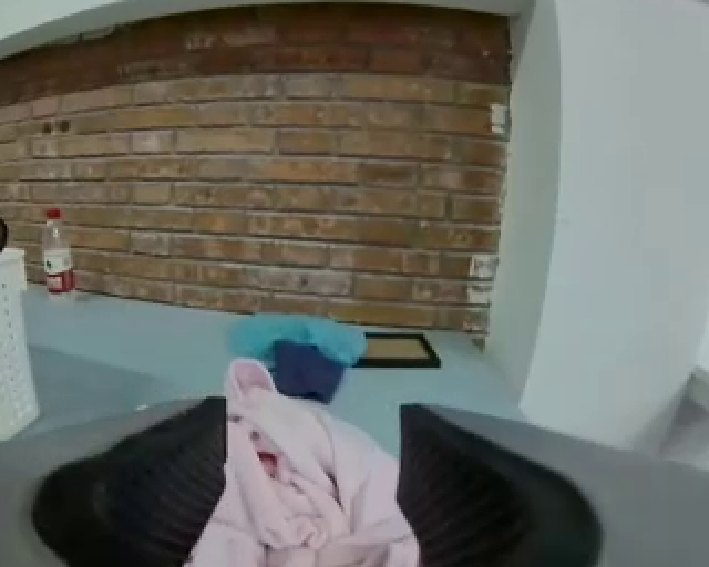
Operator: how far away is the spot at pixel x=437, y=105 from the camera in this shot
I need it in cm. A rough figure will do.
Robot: 62 cm or so.
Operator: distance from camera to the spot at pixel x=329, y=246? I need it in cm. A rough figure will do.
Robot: Around 70 cm.
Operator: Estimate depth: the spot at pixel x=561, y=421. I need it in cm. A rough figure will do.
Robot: That's 59 cm.
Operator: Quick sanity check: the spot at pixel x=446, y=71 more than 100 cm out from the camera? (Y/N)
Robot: N
